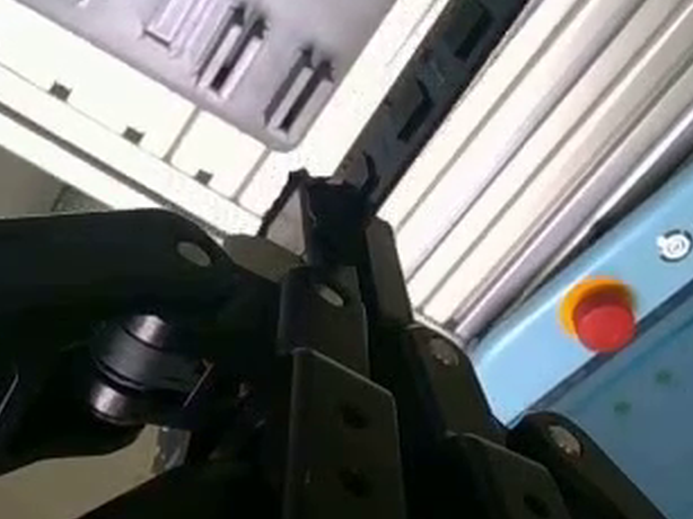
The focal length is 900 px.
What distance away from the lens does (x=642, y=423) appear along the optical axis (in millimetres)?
500

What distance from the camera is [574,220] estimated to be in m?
0.469

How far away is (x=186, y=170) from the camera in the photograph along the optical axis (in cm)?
44.3

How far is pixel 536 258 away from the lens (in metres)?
0.478

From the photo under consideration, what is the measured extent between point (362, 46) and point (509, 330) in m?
0.163

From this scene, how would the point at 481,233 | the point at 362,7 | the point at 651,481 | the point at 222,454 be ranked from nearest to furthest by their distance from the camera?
the point at 222,454 → the point at 362,7 → the point at 481,233 → the point at 651,481

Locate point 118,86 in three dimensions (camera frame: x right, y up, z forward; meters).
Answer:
(-0.108, 0.082, 0.420)

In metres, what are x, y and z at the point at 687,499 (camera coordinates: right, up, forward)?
(0.199, -0.141, 0.527)

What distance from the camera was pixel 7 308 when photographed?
86 millimetres

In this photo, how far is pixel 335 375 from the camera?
9.7 cm

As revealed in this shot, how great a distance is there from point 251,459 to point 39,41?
35.9 centimetres

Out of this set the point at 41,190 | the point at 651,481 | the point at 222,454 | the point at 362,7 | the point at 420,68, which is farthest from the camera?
the point at 41,190

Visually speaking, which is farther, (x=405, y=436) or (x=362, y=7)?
(x=362, y=7)

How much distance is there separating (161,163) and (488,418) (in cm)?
34.9

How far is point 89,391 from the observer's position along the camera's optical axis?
0.103m

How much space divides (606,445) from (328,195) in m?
0.397

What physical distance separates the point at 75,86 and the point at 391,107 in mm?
297

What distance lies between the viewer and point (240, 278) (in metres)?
0.117

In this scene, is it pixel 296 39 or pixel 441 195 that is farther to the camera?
pixel 441 195

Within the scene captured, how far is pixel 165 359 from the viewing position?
4.16 inches

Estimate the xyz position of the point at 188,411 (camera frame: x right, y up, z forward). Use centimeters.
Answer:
(-1.9, -1.9, 10.8)

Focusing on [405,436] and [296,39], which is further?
[296,39]
